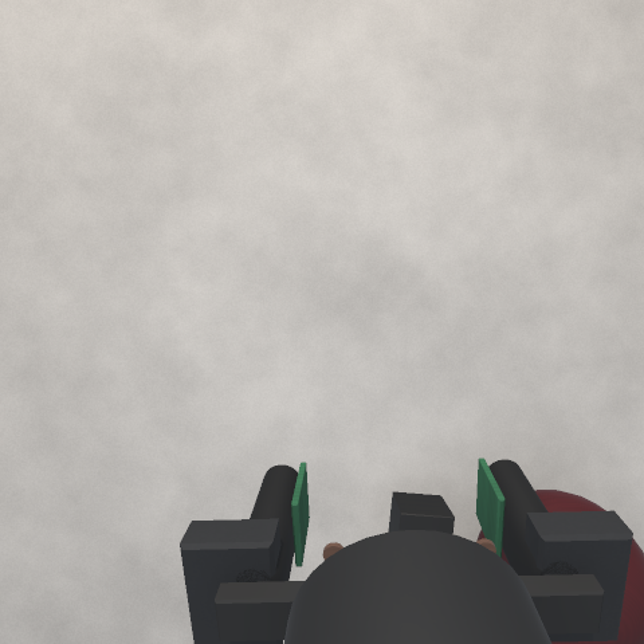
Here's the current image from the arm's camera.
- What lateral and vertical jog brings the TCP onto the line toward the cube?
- right 15 mm / down 31 mm
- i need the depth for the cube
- about 188 mm
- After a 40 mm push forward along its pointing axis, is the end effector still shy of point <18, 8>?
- yes
